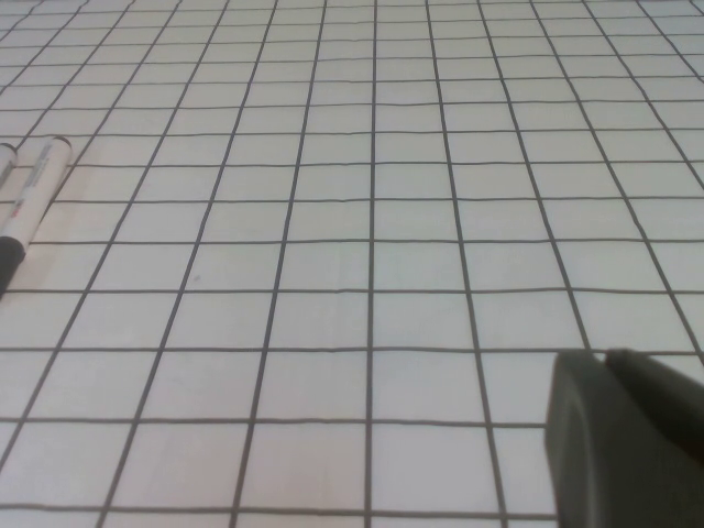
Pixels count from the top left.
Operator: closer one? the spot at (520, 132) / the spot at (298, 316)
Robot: The spot at (298, 316) sits closer.
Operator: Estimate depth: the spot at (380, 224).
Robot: The spot at (380, 224) sits about 36.7 cm away.
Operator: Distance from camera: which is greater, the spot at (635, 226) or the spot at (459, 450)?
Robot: The farther one is the spot at (635, 226).
